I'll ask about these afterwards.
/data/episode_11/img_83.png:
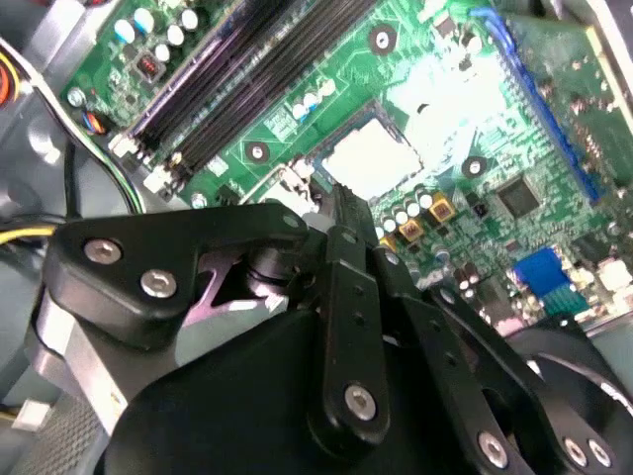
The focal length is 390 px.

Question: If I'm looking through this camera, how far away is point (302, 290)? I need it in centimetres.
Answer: Approx. 11.1 cm.

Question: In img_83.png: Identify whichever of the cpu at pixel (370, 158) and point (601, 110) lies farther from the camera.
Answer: The cpu at pixel (370, 158).

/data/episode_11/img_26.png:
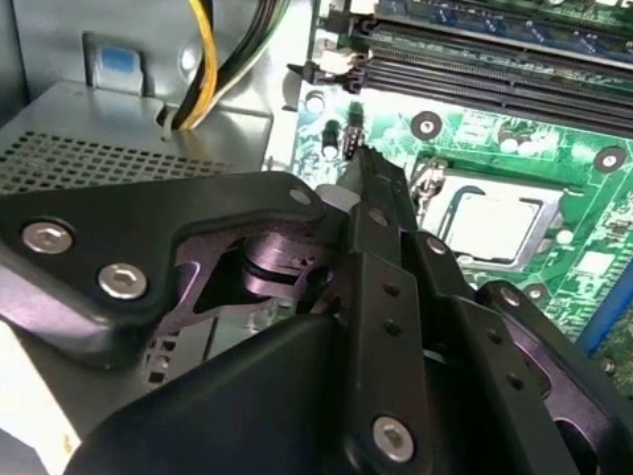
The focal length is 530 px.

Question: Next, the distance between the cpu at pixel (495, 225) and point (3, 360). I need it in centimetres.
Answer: Approx. 19.0 cm.

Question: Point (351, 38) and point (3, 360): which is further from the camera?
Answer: Point (351, 38).

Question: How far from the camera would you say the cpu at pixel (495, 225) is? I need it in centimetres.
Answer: Approx. 22.0 cm.

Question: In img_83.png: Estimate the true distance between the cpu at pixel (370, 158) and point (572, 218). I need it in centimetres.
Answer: Approx. 11.4 cm.

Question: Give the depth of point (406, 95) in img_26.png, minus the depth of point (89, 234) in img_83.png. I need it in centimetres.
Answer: 11.8 cm.

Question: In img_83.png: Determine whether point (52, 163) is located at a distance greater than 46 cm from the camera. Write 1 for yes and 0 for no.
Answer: 0

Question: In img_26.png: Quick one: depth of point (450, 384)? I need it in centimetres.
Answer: Approx. 9.2 cm.

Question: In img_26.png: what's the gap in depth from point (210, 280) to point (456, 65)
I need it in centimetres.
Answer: Approx. 6.8 cm.

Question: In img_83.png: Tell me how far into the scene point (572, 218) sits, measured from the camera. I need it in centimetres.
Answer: Approx. 20.5 cm.

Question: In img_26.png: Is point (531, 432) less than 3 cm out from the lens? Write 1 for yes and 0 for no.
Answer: 0

